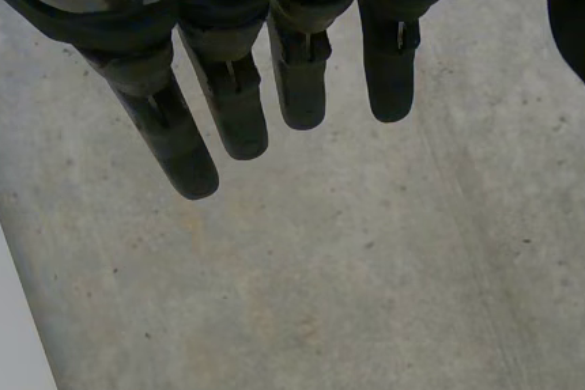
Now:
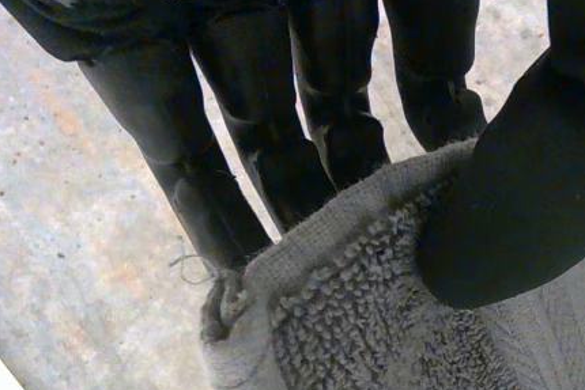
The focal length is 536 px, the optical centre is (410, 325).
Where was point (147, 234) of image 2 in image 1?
[228, 334]
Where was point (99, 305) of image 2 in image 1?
[167, 387]
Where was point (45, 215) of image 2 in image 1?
[146, 297]
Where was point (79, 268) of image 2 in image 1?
[160, 350]
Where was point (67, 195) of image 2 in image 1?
[169, 284]
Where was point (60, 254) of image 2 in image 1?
[147, 334]
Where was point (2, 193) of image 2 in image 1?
[115, 270]
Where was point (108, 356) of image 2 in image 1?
out of view
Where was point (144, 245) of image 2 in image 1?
[223, 343]
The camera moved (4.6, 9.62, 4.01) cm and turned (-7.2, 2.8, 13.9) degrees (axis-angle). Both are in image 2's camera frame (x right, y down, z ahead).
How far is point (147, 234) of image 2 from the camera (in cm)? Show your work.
In image 1: (228, 334)
Lens distortion: small
With the camera's turn undone = (228, 334) rotated by (7.2, -2.8, -13.9) degrees = (198, 314)
Shift in y = 314 - 234 = 80 px
Pixels from centre = 314 - 325 = -11 px
Depth = (focal length × move down - pixels from centre × move ahead) / shift = (536 × 9.62 - (-11) × 4.01) / 80 = (5156.32 - (-44.11)) / 80 = 5200.43 / 80 = 65.0 cm
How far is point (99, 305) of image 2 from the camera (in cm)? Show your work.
In image 1: (167, 387)
Lens distortion: small
With the camera's turn undone = (167, 387) rotated by (7.2, -2.8, -13.9) degrees = (153, 381)
Shift in y = 381 - 305 = 76 px
Pixels from centre = 381 - 325 = 56 px
Depth = (focal length × move down - pixels from centre × move ahead) / shift = (536 × 9.62 - 56 × 4.01) / 76 = (5156.32 - 224.56) / 76 = 4931.76 / 76 = 64.9 cm
